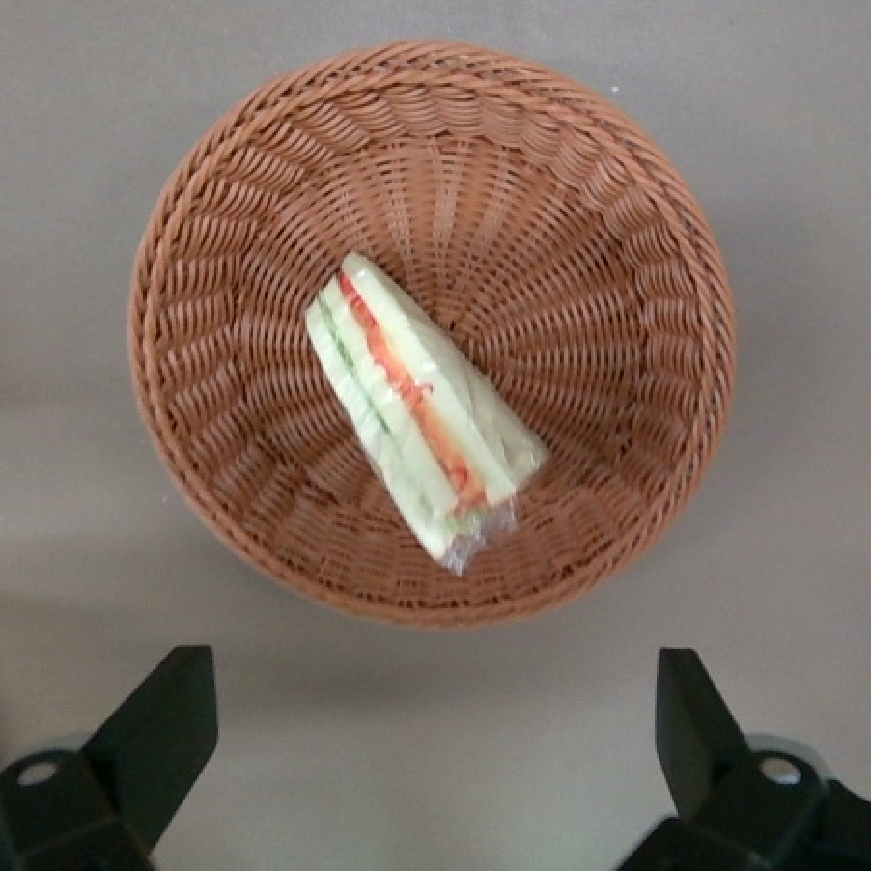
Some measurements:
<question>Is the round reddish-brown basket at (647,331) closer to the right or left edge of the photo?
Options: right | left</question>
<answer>right</answer>
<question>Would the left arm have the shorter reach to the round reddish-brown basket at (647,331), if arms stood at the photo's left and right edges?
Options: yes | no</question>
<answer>no</answer>
